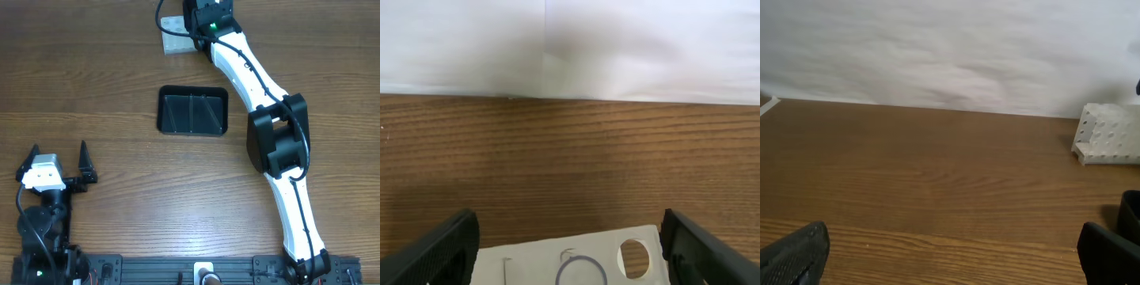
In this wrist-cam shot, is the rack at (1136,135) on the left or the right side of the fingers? right
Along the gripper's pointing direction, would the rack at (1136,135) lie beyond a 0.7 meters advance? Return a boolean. false
